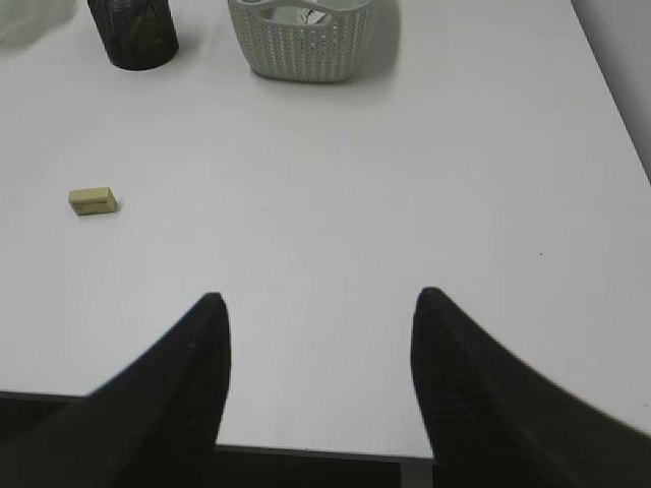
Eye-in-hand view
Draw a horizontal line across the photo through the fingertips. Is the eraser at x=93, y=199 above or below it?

above

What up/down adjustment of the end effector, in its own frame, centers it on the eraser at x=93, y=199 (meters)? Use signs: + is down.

0.08

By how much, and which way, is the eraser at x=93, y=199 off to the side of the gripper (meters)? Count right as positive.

-0.18

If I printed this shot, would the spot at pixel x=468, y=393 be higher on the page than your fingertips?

no

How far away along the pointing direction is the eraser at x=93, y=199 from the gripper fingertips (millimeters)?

286

